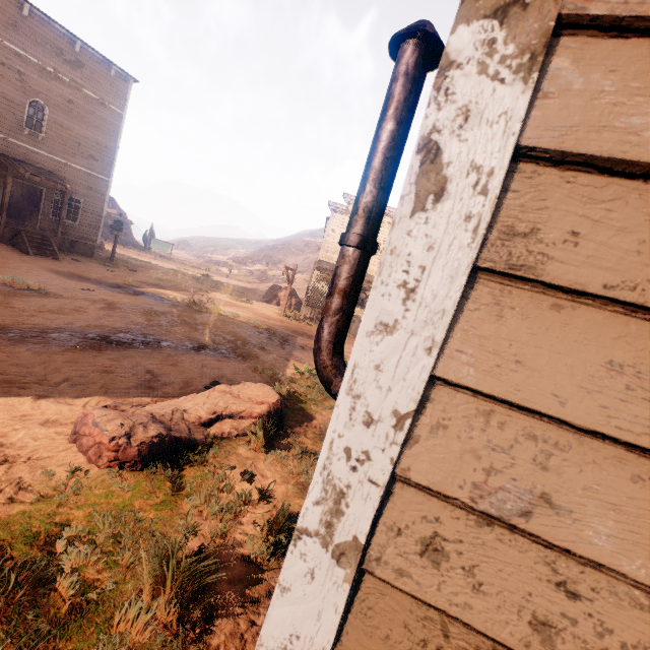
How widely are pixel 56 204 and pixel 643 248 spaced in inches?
969

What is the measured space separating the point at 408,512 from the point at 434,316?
0.40 m

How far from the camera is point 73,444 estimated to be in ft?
12.4

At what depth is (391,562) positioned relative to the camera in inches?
25.6

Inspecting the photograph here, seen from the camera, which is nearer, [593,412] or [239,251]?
[593,412]

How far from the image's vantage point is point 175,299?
566 inches

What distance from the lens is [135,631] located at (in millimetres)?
2193

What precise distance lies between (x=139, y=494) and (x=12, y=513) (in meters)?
0.95

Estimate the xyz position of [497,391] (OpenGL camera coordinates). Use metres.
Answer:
(0.31, -0.12, -0.58)

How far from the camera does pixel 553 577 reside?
577mm

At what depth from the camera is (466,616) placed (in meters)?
0.61

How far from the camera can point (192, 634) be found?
7.55 feet

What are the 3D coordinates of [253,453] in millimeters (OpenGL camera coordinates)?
(-1036, -1859, -4703)

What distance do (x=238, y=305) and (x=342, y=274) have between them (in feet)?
62.4

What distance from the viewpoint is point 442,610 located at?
2.03 ft

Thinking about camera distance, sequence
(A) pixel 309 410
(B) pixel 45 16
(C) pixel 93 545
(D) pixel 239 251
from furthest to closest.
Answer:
(D) pixel 239 251, (B) pixel 45 16, (A) pixel 309 410, (C) pixel 93 545

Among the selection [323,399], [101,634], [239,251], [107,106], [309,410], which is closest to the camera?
[101,634]

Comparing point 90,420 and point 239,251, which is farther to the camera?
point 239,251

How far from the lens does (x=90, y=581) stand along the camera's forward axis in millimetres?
2436

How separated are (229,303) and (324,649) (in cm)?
1983

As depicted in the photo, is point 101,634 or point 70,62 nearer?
point 101,634

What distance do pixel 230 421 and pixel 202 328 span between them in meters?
6.92

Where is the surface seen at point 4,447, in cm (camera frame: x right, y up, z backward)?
(-343, -131, -348)
